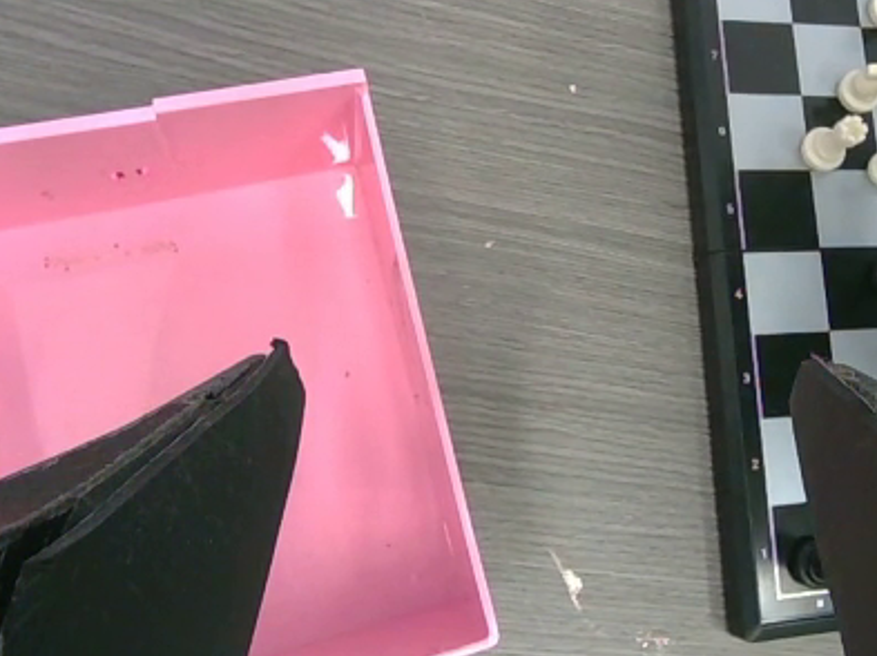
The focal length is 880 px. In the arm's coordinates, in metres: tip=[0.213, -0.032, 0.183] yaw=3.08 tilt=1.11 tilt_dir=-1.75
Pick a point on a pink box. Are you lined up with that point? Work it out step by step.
Pink box: at (148, 295)
Going straight down, the gripper lands at: (451, 428)
Offset right in the picture ≈ -0.105 m
Offset up in the picture ≈ 0.044 m
Picture right, in the arm's axes = (cos(yaw), sin(yaw)) = (cos(3.08), sin(3.08)) = (-0.998, 0.062)
Picture up, in the arm's axes = (-sin(yaw), cos(yaw)) = (-0.062, -0.998)
Move = offset right × picture right + offset up × picture up = -0.105 × (-0.998, 0.062) + 0.044 × (-0.062, -0.998) = (0.102, -0.050) m
New position = tip + move = (0.213, -0.032) + (0.102, -0.050) = (0.315, -0.082) m
Distance to move = √(0.102² + (-0.050)²) = 0.114 m
Lined up (within 0.02 m)? 0.114 ≥ 0.02, so no
